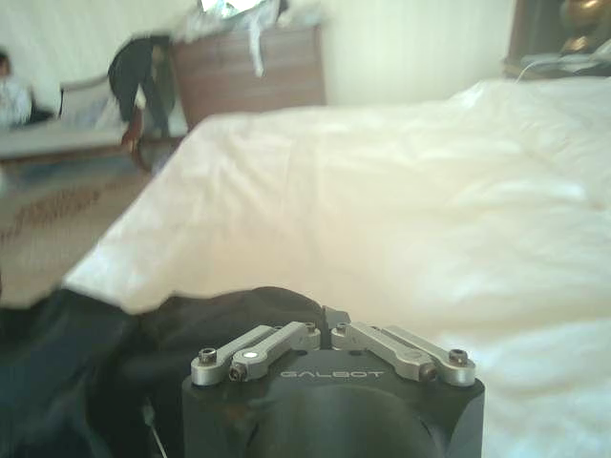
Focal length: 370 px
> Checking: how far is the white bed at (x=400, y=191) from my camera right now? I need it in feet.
2.8 ft
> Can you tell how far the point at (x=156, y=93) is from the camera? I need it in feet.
8.6 ft
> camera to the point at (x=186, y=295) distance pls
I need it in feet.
1.9 ft
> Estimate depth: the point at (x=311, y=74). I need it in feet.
9.3 ft
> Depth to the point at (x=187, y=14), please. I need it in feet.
8.9 ft
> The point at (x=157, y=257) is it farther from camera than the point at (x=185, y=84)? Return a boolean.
False
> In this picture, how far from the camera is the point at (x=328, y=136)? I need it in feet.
4.1 ft
